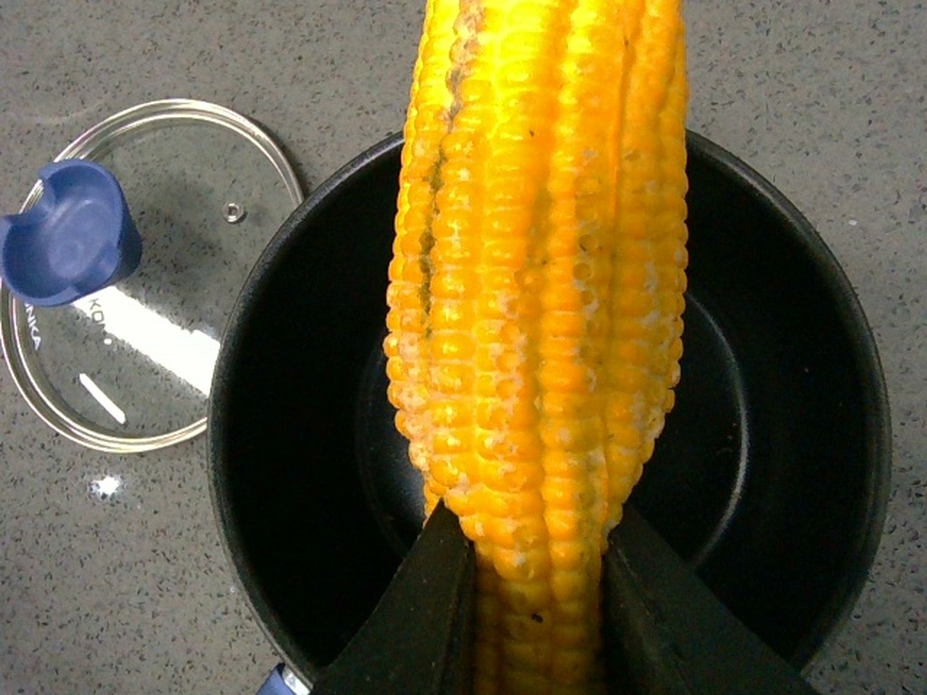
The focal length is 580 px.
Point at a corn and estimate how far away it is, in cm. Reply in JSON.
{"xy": [536, 288], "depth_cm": 7.9}
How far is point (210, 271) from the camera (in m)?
0.267
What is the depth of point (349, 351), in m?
0.219
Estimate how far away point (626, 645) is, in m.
0.076
